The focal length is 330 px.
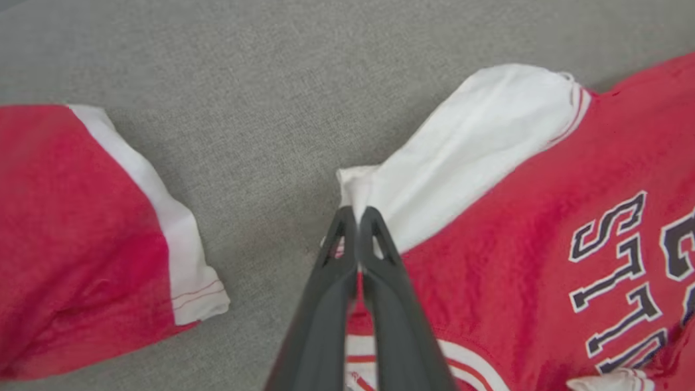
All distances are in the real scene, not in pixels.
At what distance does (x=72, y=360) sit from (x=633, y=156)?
33.1cm

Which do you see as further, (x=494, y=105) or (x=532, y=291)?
(x=532, y=291)

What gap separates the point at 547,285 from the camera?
187mm

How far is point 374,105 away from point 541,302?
154mm

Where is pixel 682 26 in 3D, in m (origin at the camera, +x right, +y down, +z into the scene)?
(0.259, -0.131, 0.223)

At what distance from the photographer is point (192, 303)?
16.3cm

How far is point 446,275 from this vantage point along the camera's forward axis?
0.182 m

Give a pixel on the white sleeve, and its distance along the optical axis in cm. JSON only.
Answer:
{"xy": [472, 138], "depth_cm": 14.0}

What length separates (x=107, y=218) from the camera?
14.4cm

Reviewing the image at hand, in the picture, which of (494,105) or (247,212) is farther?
(247,212)

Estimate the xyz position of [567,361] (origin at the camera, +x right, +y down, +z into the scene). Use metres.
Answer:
(0.134, 0.101, 0.187)

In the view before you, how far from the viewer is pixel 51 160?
144 mm

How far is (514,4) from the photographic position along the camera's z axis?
0.690 feet

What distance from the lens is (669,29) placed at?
0.725ft

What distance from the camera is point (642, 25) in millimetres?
218

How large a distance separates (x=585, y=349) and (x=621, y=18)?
0.232 m

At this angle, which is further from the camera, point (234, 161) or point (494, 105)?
point (234, 161)

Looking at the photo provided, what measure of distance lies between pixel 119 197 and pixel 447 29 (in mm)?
204
